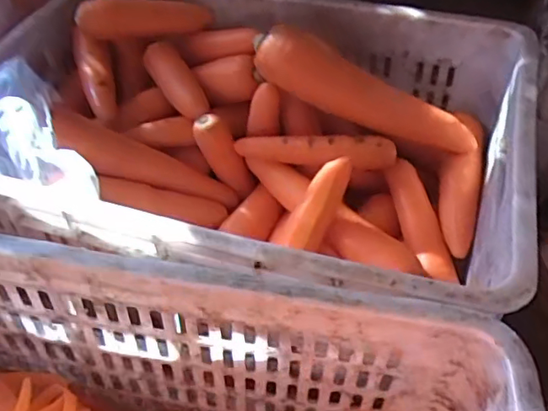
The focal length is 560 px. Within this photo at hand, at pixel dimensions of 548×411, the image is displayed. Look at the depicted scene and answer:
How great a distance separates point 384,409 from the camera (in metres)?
0.423

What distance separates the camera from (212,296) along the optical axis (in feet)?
1.152

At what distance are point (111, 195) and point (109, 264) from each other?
0.214 metres

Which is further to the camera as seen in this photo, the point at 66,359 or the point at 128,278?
the point at 66,359

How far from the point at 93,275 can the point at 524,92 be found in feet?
1.290

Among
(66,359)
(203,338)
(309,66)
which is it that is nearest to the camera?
(203,338)

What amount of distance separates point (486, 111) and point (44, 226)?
0.482m

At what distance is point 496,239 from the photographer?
44.5cm

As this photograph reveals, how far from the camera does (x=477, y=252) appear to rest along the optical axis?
0.512 meters

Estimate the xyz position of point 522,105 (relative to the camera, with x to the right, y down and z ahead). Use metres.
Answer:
(0.216, -0.087, 0.489)

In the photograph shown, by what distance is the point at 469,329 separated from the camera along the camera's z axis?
0.330m

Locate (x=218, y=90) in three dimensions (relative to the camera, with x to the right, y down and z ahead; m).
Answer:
(-0.063, -0.132, 0.642)

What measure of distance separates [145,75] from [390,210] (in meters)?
0.327

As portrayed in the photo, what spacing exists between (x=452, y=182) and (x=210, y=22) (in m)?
0.333

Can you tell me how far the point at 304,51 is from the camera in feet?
1.861

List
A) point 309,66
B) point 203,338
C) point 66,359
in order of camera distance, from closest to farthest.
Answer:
1. point 203,338
2. point 66,359
3. point 309,66

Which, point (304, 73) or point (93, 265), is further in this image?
point (304, 73)

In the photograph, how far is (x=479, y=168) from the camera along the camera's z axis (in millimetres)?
591

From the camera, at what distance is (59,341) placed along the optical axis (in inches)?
16.85

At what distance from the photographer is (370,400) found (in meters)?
0.417

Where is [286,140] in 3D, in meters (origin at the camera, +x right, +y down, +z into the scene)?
(0.013, -0.069, 0.595)

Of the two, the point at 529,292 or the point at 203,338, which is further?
the point at 203,338

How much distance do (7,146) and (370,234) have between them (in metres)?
0.341
